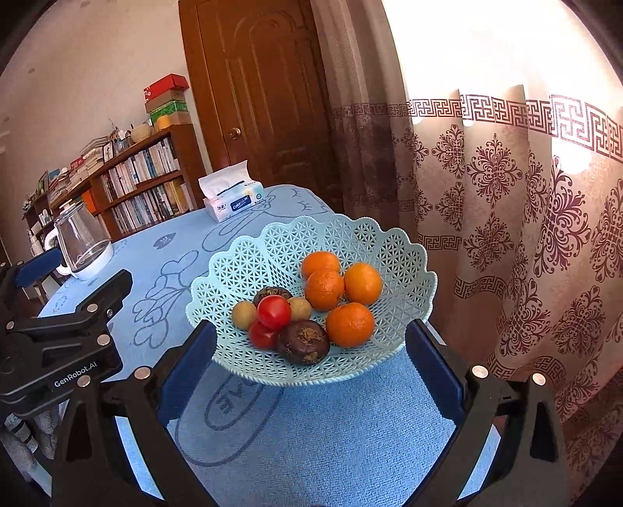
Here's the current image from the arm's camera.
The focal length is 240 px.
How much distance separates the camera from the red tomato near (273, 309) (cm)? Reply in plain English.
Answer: From the viewpoint of this photo, the red tomato near (273, 309) is 18 cm away.
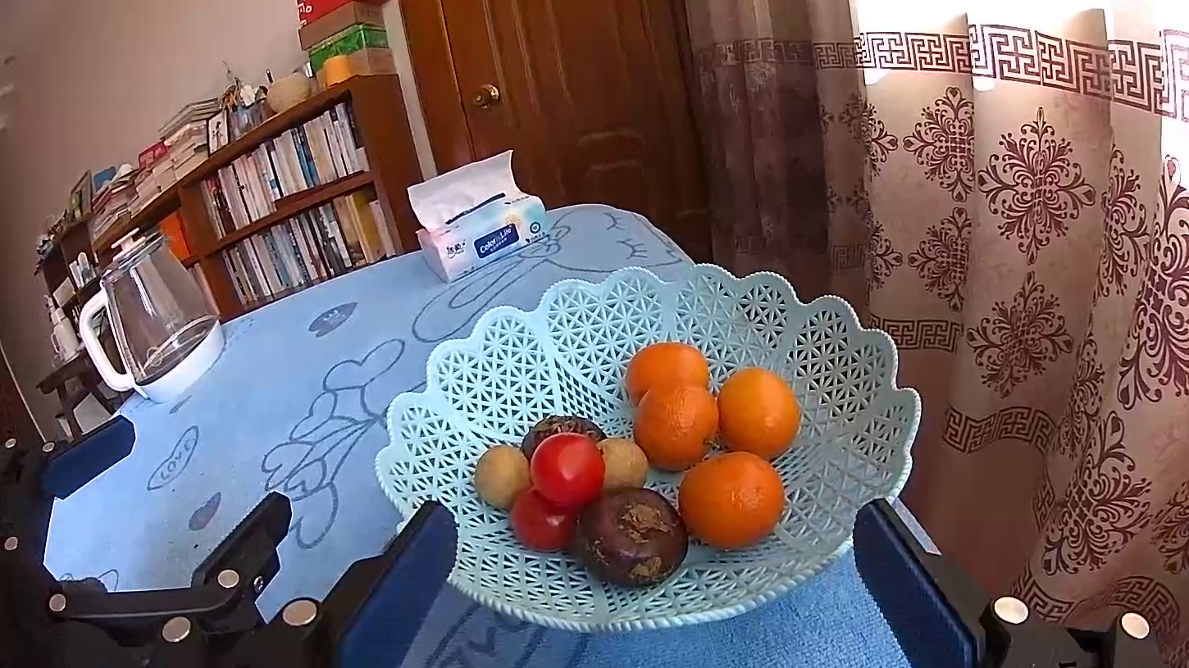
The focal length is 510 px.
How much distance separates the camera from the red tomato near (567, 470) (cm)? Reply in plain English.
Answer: From the viewpoint of this photo, the red tomato near (567, 470) is 17 cm away.
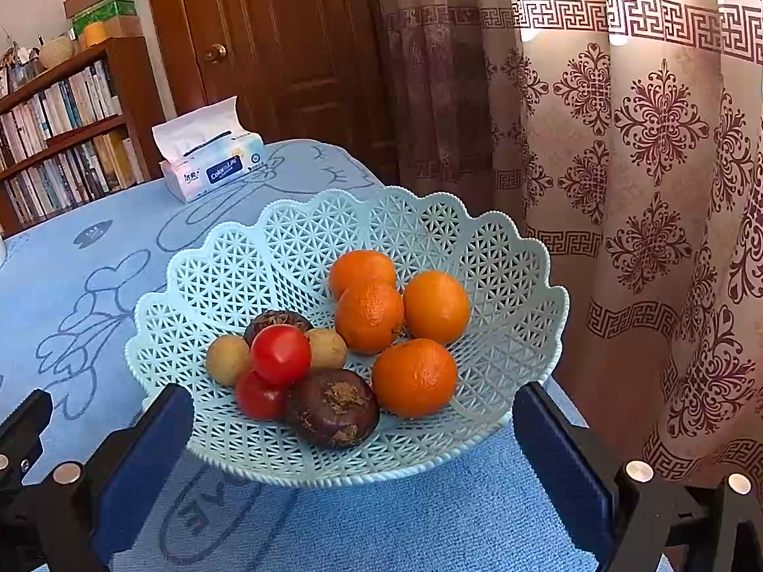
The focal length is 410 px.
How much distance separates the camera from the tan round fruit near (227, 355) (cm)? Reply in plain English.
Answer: From the viewpoint of this photo, the tan round fruit near (227, 355) is 20 cm away.
